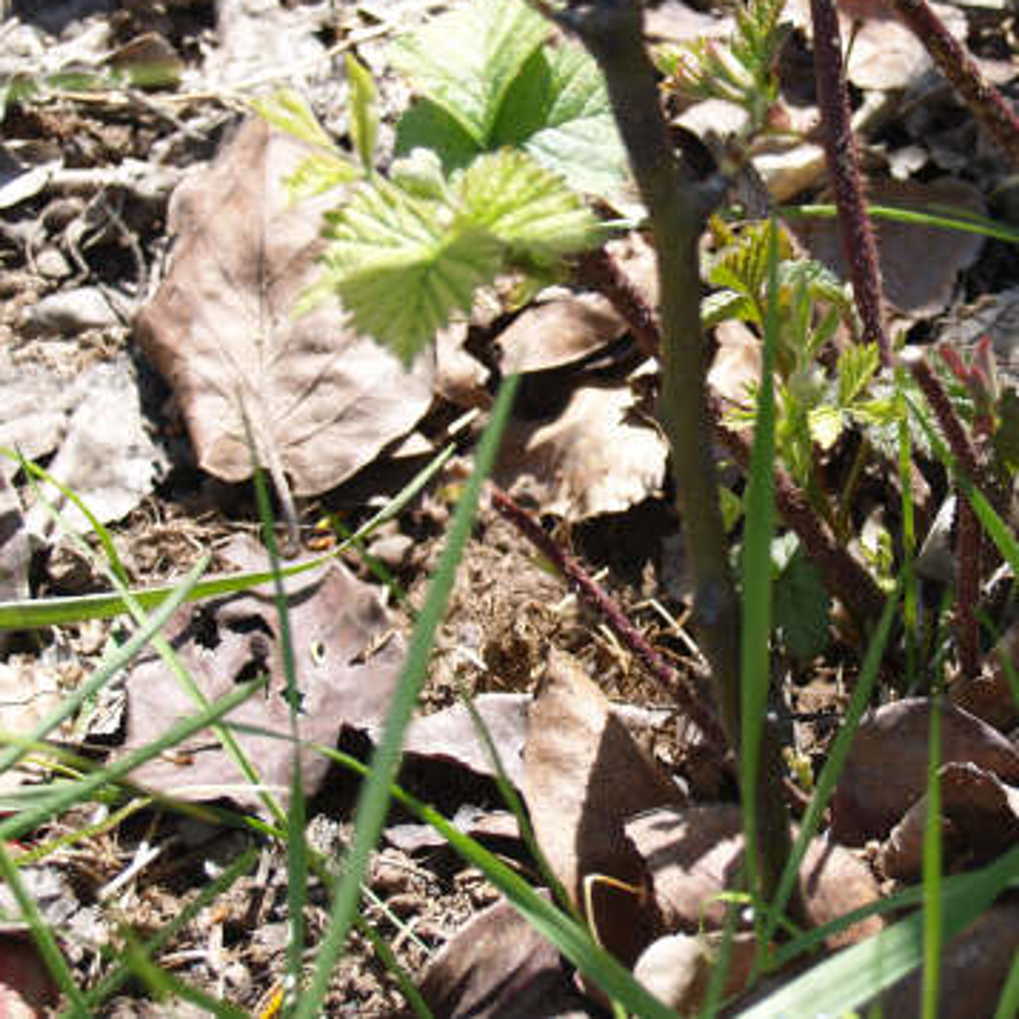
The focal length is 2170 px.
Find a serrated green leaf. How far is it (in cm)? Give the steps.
Position in the image: (446, 241)
Edges: (326, 286), (575, 195)
Apparent size = sqrt((575 - 326)^2 + (286 - 195)^2) = 265 px
True size: about 5.2 cm
Depth = focal length * true size / apparent size = 2170 * 5.2 / 265 = 42.6 cm
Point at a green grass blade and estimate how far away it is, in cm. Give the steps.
Position in the image: (760, 583)
Edges: (749, 886), (772, 224)
Apparent size = sqrt((772 - 749)^2 + (886 - 224)^2) = 662 px
True size: about 14.0 cm
Depth = focal length * true size / apparent size = 2170 * 14.0 / 662 = 45.9 cm
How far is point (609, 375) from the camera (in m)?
0.763
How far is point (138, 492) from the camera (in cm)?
73.1
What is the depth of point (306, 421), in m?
0.733
